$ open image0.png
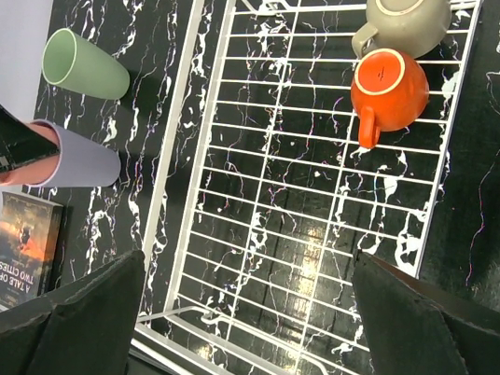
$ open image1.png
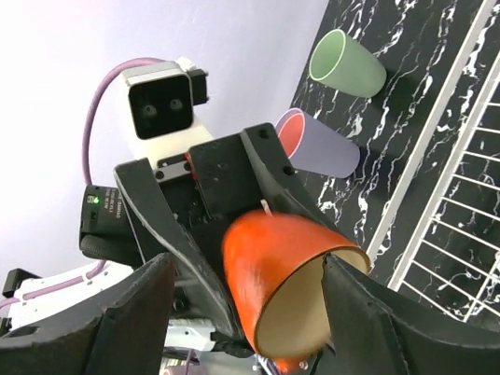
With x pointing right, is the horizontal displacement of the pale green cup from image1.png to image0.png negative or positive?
negative

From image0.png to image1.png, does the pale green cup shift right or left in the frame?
right

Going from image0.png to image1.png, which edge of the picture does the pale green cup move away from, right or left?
left

